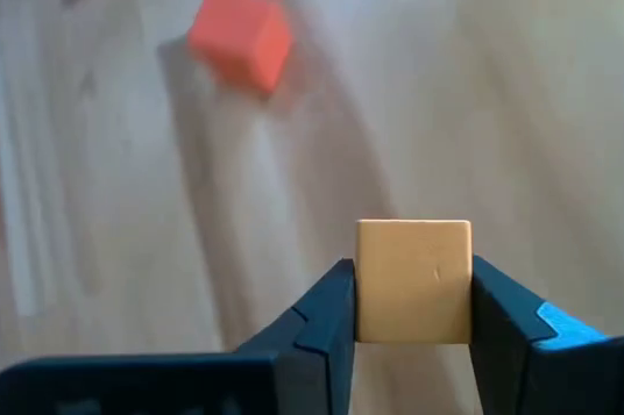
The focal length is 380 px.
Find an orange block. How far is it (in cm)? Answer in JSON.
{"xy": [239, 36], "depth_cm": 15.9}
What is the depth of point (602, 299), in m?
0.157
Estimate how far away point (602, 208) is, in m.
0.165
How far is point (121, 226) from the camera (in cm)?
17.6
